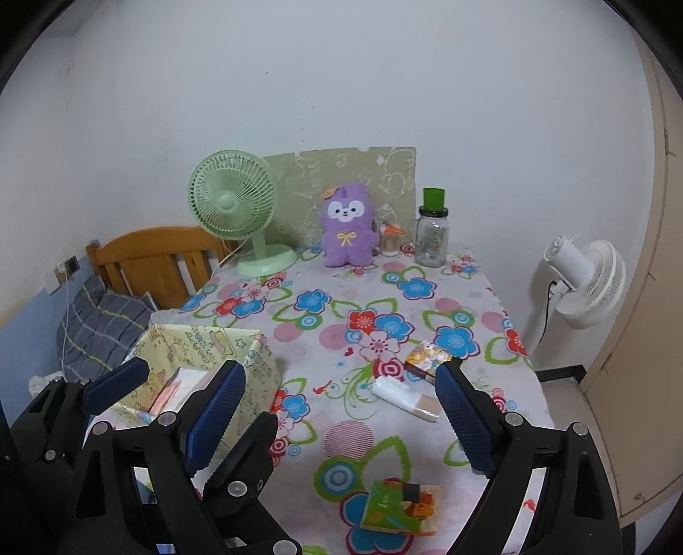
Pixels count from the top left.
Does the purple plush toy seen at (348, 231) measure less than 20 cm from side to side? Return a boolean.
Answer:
true
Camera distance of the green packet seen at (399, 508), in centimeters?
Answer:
roughly 17.9 cm
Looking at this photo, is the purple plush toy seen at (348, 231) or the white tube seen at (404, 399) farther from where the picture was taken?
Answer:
the purple plush toy
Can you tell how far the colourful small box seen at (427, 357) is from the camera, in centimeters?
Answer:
roughly 34.6 cm
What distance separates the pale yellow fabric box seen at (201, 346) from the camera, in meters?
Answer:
roughly 0.335 m
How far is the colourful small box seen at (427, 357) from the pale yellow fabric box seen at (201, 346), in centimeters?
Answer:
roughly 32.1 cm
